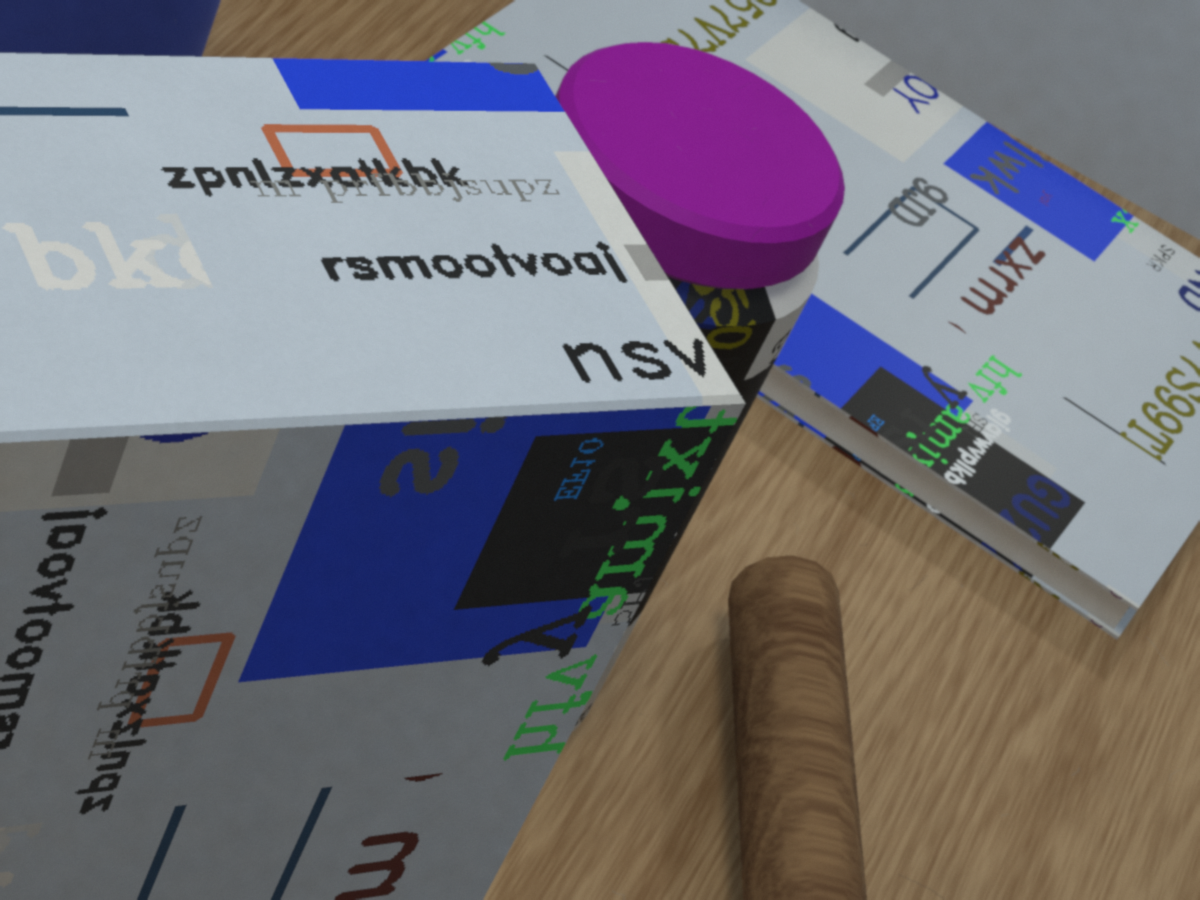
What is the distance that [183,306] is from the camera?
0.325 metres

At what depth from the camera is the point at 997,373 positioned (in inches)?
30.40

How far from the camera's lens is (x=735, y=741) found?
0.644m

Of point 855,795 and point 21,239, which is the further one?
point 855,795

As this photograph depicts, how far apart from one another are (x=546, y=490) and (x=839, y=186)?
22.1 centimetres

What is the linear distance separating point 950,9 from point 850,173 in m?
0.182

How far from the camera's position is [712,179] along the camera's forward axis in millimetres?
540

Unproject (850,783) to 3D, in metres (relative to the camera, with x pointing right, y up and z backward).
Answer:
(0.052, -0.069, -0.624)

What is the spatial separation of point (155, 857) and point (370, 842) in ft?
0.101

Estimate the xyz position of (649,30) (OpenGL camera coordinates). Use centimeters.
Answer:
(1.4, 11.6, -83.2)

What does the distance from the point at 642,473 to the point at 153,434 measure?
0.066 meters

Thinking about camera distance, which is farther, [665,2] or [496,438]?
[665,2]

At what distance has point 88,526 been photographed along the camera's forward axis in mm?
316

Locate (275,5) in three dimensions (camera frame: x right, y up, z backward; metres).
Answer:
(-0.086, 0.118, -0.797)

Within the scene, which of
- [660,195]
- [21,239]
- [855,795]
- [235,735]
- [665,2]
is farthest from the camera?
[665,2]

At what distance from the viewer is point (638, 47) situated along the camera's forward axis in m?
0.564

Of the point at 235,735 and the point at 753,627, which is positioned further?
the point at 753,627

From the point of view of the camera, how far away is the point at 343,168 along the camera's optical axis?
353 mm

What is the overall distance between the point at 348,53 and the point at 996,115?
28.0cm

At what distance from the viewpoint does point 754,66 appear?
2.749 feet

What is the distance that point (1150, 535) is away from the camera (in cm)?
74.5

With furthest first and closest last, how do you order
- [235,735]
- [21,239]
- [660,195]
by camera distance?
[660,195] → [235,735] → [21,239]

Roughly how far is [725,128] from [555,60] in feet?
0.841
